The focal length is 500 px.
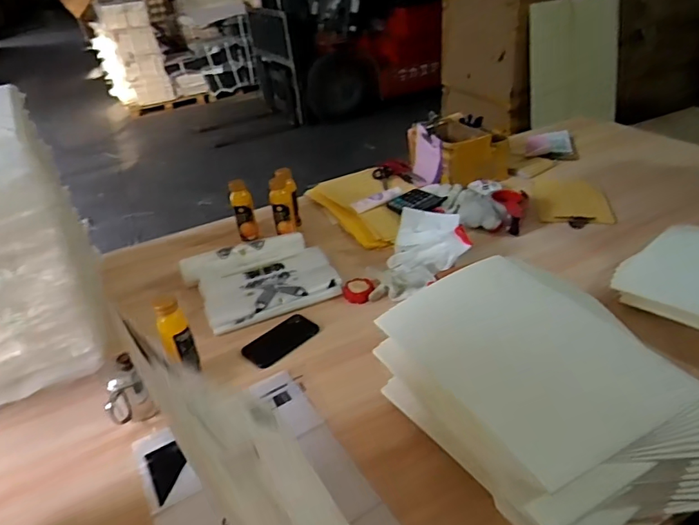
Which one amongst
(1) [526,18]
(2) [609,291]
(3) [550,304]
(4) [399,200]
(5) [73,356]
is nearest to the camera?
(3) [550,304]

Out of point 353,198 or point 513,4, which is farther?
point 513,4

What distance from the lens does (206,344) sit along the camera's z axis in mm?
981

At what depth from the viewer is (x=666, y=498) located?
639 millimetres

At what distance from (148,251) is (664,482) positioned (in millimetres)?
1145

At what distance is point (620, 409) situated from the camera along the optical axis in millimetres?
661

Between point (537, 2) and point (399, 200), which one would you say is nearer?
point (399, 200)

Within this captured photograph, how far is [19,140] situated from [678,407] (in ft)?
3.116

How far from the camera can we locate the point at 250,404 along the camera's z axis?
0.626 m

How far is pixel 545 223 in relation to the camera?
1256mm

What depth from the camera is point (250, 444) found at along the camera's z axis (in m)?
0.522

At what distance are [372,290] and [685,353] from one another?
23.79 inches

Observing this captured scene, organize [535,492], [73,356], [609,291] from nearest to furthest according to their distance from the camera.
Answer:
[535,492], [73,356], [609,291]

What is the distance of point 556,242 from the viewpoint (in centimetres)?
123.4

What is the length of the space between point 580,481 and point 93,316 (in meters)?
0.816

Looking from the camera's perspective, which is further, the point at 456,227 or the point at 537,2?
the point at 537,2

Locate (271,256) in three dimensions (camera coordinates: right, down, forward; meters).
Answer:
(-0.179, -0.014, 1.150)

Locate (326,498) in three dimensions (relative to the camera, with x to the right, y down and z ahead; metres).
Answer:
(-0.024, 0.251, 0.532)

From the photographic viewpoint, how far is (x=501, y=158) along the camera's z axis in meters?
1.397

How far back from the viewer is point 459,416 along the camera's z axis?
631mm

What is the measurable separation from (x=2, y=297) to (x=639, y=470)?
37.55 inches

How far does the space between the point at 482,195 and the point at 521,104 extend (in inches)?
61.29

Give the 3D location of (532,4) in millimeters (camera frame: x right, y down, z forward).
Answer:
(855, -1206, 2341)
